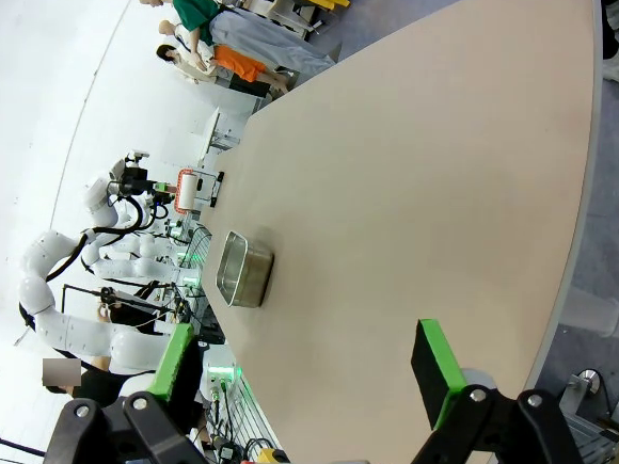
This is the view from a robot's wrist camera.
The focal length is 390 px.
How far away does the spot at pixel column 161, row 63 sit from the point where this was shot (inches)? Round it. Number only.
178
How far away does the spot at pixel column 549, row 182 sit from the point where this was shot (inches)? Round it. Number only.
9
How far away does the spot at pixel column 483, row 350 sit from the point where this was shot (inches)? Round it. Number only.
10
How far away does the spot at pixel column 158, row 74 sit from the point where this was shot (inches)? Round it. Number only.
178
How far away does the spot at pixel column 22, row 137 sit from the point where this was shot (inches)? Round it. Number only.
147
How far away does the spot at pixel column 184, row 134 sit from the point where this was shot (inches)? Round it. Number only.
187
